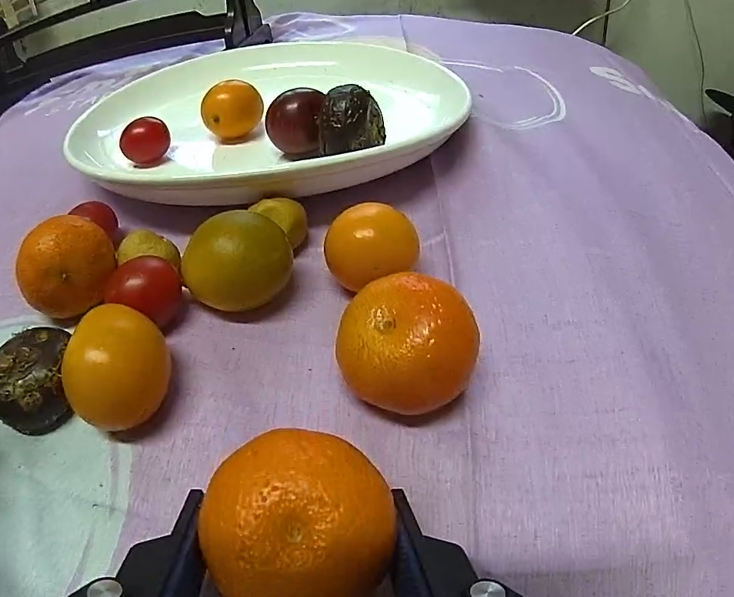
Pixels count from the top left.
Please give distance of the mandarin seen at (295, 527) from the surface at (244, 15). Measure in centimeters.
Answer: 50.1 cm.
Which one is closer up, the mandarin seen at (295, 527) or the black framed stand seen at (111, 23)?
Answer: The mandarin.
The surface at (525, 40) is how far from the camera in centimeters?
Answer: 46.3 cm.
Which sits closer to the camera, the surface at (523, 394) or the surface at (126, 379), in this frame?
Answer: The surface at (126, 379).
